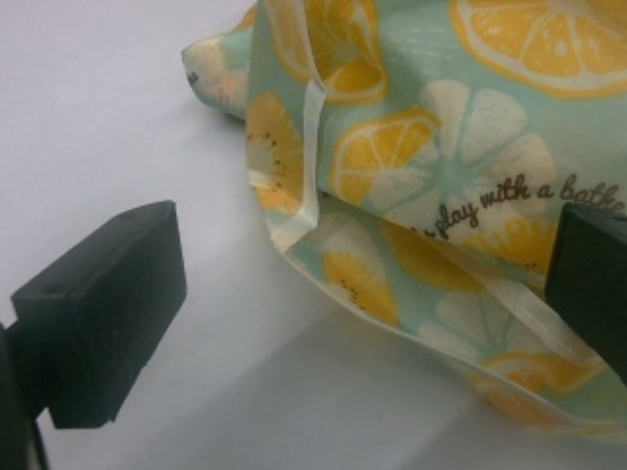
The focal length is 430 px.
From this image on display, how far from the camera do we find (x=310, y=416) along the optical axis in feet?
0.354

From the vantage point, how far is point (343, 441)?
0.339 feet

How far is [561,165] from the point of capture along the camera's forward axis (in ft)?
0.281

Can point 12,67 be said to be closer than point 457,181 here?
No

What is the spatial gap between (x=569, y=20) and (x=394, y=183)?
5.4cm

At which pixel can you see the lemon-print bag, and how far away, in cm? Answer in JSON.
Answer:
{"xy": [469, 155], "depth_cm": 9.1}

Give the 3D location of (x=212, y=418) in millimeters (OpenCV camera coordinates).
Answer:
(-26, 47, 111)

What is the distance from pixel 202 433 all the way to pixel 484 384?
0.233ft

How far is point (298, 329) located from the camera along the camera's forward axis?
0.399 ft

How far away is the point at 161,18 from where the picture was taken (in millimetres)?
234

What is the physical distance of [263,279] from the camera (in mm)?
133

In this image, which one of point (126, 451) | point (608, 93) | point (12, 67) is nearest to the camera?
point (608, 93)

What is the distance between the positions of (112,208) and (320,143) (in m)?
0.087

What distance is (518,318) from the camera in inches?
3.64

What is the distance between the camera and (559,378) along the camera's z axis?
8.5cm

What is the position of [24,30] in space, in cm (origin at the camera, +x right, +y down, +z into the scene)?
(-15.9, -11.3, 24.2)

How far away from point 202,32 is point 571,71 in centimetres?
18.6

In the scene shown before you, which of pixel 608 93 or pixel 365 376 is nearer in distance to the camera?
pixel 608 93
